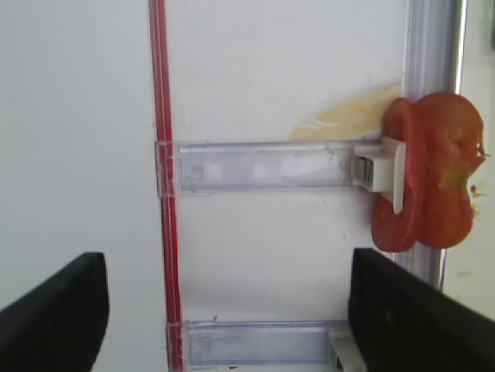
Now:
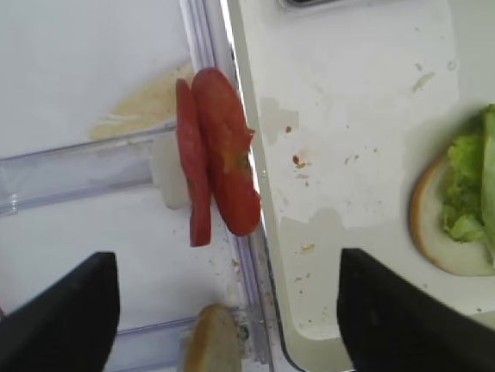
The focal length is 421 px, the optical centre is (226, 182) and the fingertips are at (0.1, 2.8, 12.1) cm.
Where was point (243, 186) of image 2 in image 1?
[460, 203]
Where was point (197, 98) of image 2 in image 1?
[423, 117]
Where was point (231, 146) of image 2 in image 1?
[455, 166]
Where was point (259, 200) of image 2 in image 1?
[472, 217]
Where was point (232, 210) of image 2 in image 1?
[436, 223]
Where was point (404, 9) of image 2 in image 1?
out of view
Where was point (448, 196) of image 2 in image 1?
out of view
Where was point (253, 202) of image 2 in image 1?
[468, 218]
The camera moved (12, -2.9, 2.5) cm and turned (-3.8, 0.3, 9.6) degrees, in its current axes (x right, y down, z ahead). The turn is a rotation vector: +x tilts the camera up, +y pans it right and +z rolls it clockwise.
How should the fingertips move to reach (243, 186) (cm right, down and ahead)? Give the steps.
Same point in image 1: (460, 203)
Lens distortion: small
Without the rotation = (460, 203) rotated by (3.8, -0.3, -9.6) degrees = (455, 136)
Parallax in x = 455 − 243 = 212 px
Pixels from centre = 455 − 226 = 229 px
Depth = (focal length × move right − pixels from centre × move ahead) / parallax = (421 × 12 − 229 × 2.5) / 212 = (5052 − 572.5) / 212 = 4479.5 / 212 = 21.1 cm
Right of the camera = (x − centre x) × depth / focal length = (243 − 226) × 21.1 / 421 = 0.9 cm
Down from the camera = (y − centre y) × depth / focal length = (186 − 182) × 21.1 / 421 = 0.2 cm
Offset = (right, down, depth) − fingertips = (0.9, 0.2, 21.1) − (0.1, 2.8, 12.1) = (0.8, -2.6, 9.0) cm
Would closing now pinch that exact spot? no
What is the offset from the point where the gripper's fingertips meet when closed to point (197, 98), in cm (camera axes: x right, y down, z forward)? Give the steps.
Same point in image 1: (423, 117)
Lens distortion: small
Without the rotation = (423, 117) rotated by (3.8, -0.3, -9.6) degrees = (407, 56)
Parallax in x = 407 − 197 = 210 px
Pixels from centre = 407 − 226 = 181 px
Depth = (focal length × move right − pixels from centre × move ahead) / parallax = (421 × 12 − 181 × 2.5) / 210 = (5052 − 452.5) / 210 = 4599.5 / 210 = 21.9 cm
Right of the camera = (x − centre x) × depth / focal length = (197 − 226) × 21.9 / 421 = -1.5 cm
Down from the camera = (y − centre y) × depth / focal length = (98 − 182) × 21.9 / 421 = -4.4 cm
Offset = (right, down, depth) − fingertips = (-1.5, -4.4, 21.9) − (0.1, 2.8, 12.1) = (-1.6, -7.2, 9.8) cm
Would closing now pinch that exact spot? no
